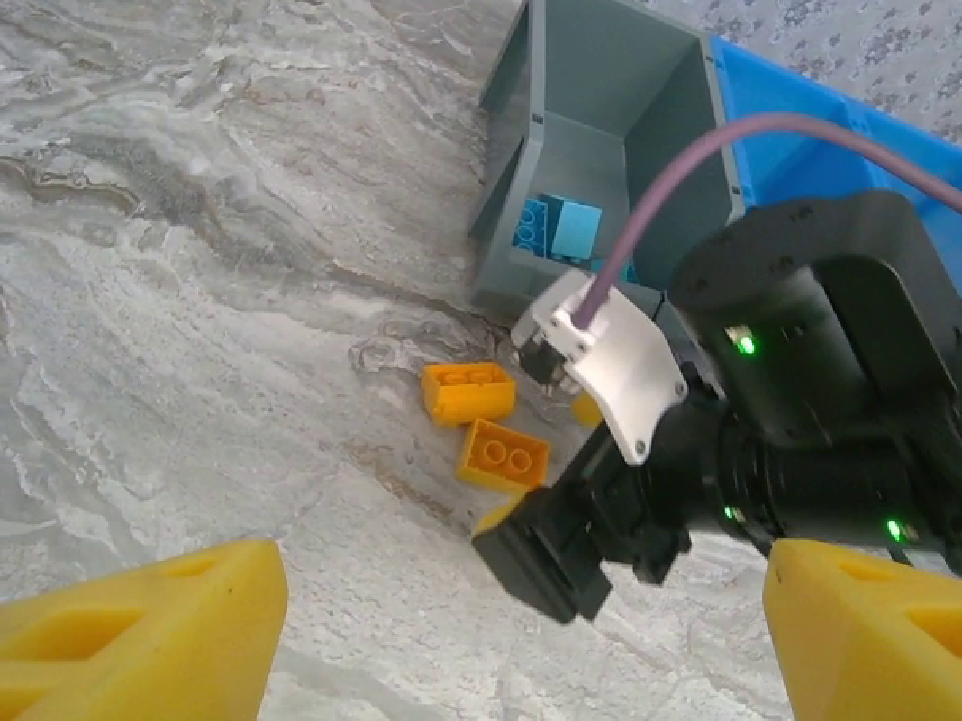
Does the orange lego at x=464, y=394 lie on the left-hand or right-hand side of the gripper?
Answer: Left
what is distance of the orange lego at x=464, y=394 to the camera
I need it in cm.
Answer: 35.3 cm
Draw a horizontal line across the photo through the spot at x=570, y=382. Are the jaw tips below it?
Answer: Yes
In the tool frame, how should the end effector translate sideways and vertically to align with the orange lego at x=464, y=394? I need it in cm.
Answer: Left by 3.3 cm; down by 10.8 cm
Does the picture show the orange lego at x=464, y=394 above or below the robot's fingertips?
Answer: Above
